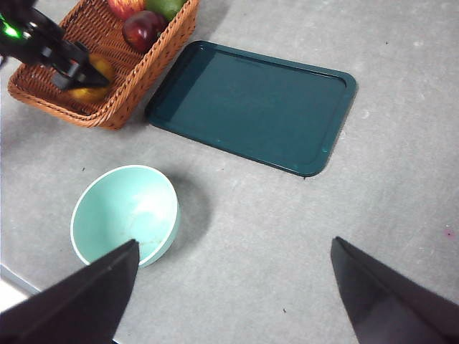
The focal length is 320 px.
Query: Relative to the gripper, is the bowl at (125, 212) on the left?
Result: yes
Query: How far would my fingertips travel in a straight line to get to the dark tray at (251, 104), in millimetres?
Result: 346
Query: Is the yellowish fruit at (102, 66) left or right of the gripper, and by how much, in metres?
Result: left: 0.192
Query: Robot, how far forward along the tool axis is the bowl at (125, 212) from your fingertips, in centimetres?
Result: 25.8
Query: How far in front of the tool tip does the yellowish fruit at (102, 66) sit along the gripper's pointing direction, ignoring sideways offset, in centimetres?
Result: 38.8
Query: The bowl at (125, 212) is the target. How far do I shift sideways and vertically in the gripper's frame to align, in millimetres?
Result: left: 138, then down: 124
